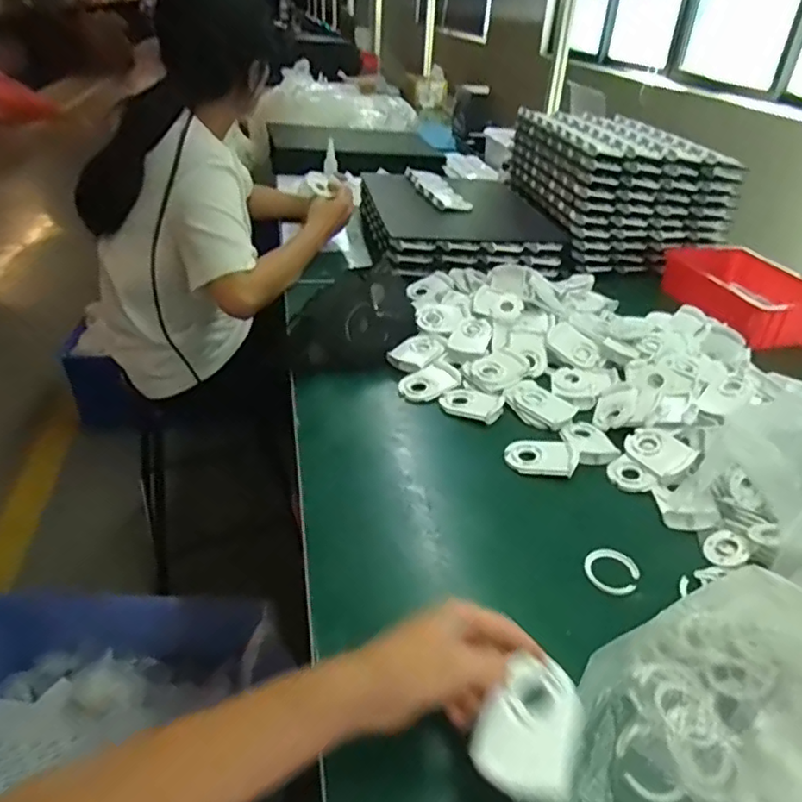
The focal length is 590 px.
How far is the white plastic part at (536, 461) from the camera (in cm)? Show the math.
Edge pixels: (503, 457), (579, 460)
Actual size ≈ 8.9 cm
Size in pixels = √((579 - 503)² + (460 - 457)²) = 76 px
Distance from the camera = focal length × actual size / size in pixels = 590 × 8.9 / 76 = 69.1 cm
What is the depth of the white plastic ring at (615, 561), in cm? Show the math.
Edge pixels: (583, 572), (640, 572)
Actual size ≈ 5.4 cm
Size in pixels = 640 - 583 = 57 px
Distance from the camera = focal length × actual size / size in pixels = 590 × 5.4 / 57 = 55.9 cm
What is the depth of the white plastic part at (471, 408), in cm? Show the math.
Edge pixels: (440, 396), (503, 411)
Actual size ≈ 8.6 cm
Size in pixels = √((503 - 440)² + (411 - 396)²) = 65 px
Distance from the camera = focal length × actual size / size in pixels = 590 × 8.6 / 65 = 78.1 cm
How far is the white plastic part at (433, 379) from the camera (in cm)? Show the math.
Edge pixels: (401, 396), (457, 370)
Actual size ≈ 8.7 cm
Size in pixels = √((457 - 401)² + (396 - 370)²) = 62 px
Distance from the camera = focal length × actual size / size in pixels = 590 × 8.7 / 62 = 82.8 cm
